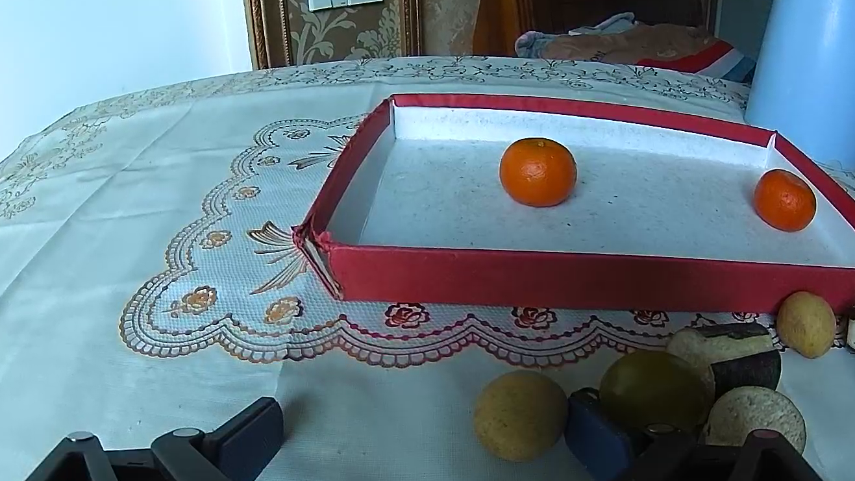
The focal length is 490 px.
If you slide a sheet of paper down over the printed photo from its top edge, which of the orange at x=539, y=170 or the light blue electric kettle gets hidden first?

the light blue electric kettle

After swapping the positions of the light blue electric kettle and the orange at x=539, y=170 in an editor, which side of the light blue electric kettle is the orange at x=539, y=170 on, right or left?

right

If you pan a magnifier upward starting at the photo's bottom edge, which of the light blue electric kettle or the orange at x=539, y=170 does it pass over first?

the orange

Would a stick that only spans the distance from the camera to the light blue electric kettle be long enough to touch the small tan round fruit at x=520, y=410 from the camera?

yes

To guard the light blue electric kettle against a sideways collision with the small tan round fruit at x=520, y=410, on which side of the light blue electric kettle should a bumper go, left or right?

left

